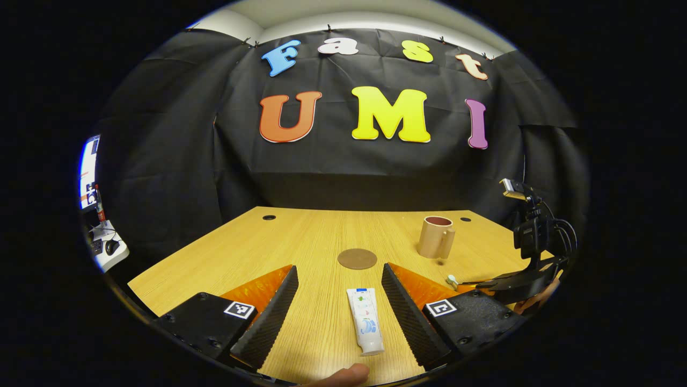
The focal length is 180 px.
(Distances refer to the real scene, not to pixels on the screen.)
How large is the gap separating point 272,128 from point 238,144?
18.0cm

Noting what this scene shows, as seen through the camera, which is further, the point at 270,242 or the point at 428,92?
the point at 428,92

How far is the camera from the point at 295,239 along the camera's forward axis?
1.537ft

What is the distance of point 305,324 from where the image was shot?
7.18 inches

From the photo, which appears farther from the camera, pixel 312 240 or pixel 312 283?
pixel 312 240

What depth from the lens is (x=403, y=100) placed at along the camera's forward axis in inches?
24.14

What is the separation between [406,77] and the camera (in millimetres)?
583

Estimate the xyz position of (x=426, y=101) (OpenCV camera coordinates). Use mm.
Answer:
(395, -494, 597)

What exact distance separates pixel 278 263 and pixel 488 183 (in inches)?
37.86

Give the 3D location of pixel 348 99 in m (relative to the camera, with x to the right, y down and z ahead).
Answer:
(0.033, -0.489, 0.641)

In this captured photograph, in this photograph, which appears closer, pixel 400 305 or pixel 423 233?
pixel 400 305

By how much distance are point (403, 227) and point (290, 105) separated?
750 mm

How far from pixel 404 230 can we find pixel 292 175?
1.672 feet

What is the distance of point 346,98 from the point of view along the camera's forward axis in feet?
2.10

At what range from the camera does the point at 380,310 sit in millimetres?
216

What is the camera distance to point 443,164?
653 millimetres

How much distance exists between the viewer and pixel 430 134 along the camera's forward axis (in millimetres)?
634

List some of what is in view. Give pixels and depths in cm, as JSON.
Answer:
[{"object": "toothpaste", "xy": [366, 321], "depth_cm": 18.2}]
